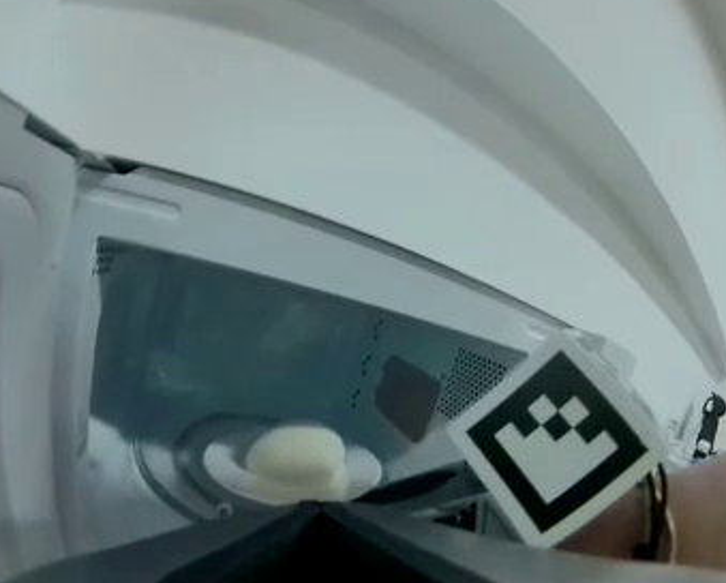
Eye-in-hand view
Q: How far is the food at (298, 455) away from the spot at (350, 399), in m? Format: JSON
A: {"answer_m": 0.21}
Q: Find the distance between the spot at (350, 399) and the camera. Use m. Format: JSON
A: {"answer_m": 0.43}
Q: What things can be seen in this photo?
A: An open microwave with a pale rounded item inside, a black and white marker, part of a person's arm and the dark tips of a gripper are in view.
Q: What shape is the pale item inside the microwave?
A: Rounded, like a bun
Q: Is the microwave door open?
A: Yes, the microwave door is open.
